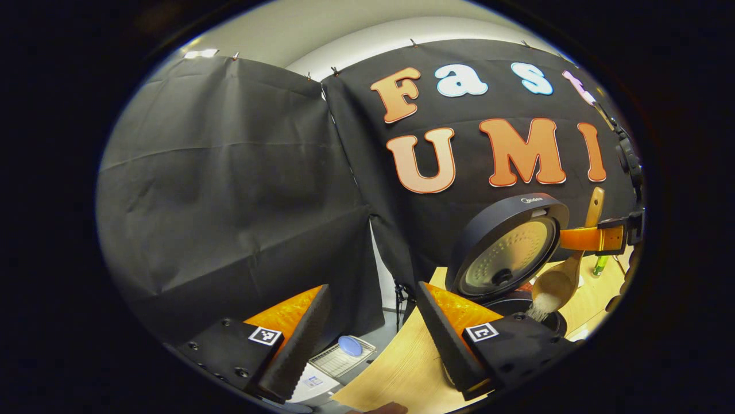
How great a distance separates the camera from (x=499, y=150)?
23.25 inches

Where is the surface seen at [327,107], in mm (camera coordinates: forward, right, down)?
(980, -263, -721)

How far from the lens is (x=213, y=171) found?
39.4 centimetres

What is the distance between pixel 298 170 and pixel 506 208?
729 mm

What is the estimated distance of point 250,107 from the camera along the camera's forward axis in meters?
0.505

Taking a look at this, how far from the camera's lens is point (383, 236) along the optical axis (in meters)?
1.089

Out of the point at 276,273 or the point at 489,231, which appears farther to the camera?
the point at 276,273

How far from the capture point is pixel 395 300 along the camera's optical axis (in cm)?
130.4

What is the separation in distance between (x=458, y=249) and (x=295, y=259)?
57.0 centimetres

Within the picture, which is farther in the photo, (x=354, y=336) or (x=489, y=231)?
(x=354, y=336)

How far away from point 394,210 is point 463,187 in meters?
0.426

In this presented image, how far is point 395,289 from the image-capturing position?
4.082 ft

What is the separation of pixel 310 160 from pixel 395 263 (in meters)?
0.861

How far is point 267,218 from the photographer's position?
556 millimetres

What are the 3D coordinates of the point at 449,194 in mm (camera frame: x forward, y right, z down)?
(790, 375, -72)

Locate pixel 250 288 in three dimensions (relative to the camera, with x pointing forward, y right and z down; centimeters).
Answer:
(43.8, -37.5, 29.2)

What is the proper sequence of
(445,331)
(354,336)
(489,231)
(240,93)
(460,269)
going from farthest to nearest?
(354,336)
(240,93)
(460,269)
(489,231)
(445,331)

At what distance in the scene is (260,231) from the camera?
0.522m

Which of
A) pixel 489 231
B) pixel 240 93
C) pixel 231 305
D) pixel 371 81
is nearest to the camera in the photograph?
pixel 489 231

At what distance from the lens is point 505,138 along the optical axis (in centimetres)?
55.6

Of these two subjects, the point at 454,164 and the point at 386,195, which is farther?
the point at 386,195

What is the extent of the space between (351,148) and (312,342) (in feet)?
3.423

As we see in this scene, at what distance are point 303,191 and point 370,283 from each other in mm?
782
